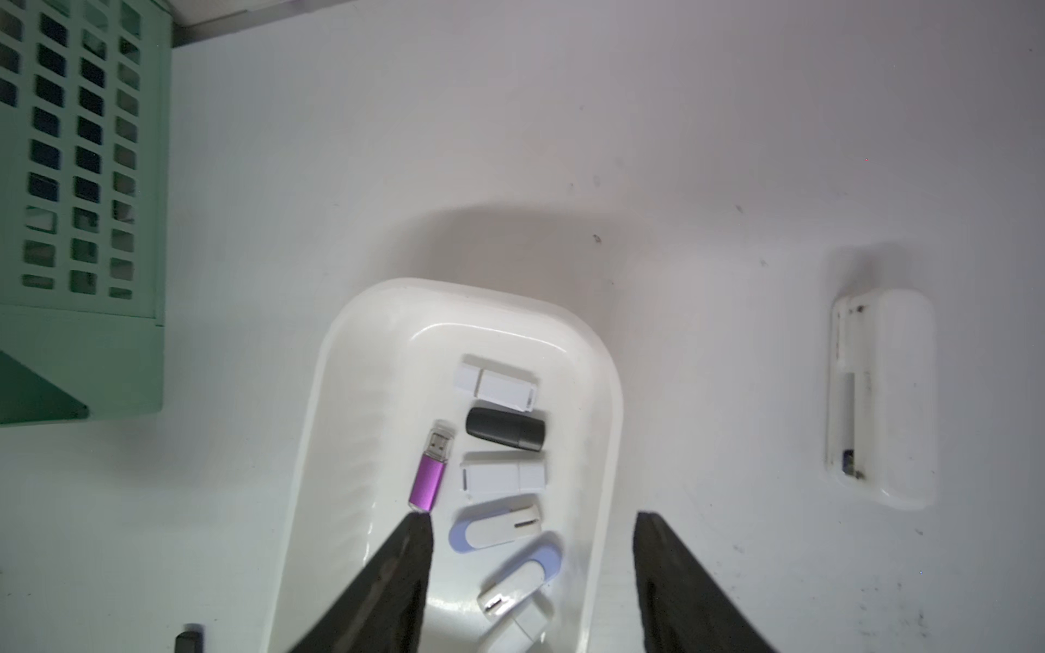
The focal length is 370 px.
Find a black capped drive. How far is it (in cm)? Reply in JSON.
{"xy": [506, 433], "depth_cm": 23.5}
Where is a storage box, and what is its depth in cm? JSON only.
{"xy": [339, 396], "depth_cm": 21.4}
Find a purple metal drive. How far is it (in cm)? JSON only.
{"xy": [430, 478], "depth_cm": 24.2}
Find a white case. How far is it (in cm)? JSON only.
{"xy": [898, 396], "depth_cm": 18.1}
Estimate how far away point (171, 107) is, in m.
0.30
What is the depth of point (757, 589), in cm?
21.6
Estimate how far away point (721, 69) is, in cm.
24.5
